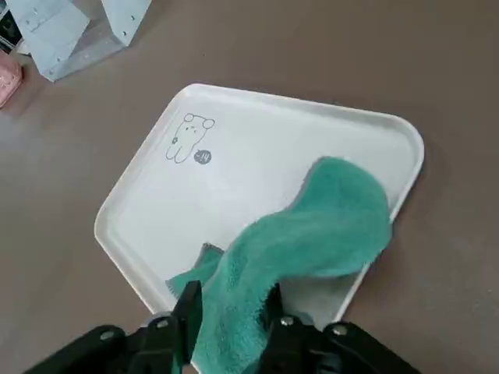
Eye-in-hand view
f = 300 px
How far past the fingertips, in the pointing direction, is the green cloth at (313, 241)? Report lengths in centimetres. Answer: Around 0.7 cm forward.
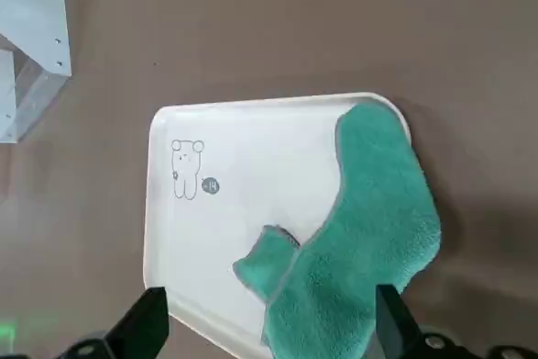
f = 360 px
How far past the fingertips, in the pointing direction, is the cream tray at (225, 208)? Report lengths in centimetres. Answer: Around 18.0 cm forward.
